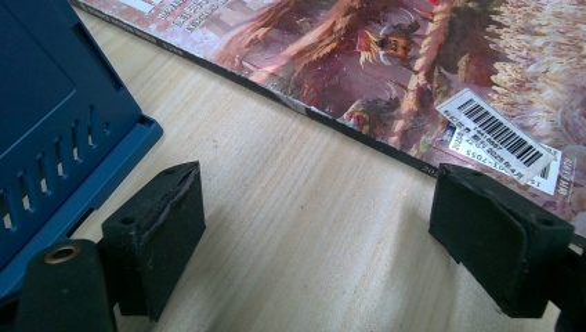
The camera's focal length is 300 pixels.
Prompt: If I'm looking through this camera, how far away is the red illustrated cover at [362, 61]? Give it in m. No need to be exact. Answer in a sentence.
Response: From where the picture was taken, the red illustrated cover at [362, 61] is about 0.13 m away.

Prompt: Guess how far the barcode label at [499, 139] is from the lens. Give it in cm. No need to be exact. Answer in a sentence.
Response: Measured from the camera, the barcode label at [499, 139] is 11 cm away.

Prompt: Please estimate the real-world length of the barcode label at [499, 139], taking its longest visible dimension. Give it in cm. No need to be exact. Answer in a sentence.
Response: Tip to tip, the barcode label at [499, 139] measures about 4 cm.

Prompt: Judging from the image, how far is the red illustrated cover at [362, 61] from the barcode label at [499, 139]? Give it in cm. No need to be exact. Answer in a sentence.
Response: The red illustrated cover at [362, 61] and the barcode label at [499, 139] are 6 cm apart.

